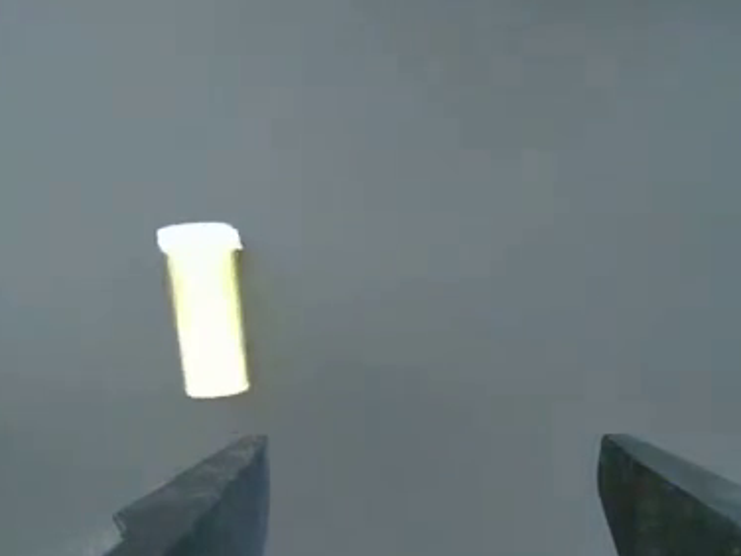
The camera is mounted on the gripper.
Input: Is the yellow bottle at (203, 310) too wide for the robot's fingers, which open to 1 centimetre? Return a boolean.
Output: True
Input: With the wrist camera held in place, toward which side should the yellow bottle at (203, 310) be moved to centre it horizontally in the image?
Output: Right
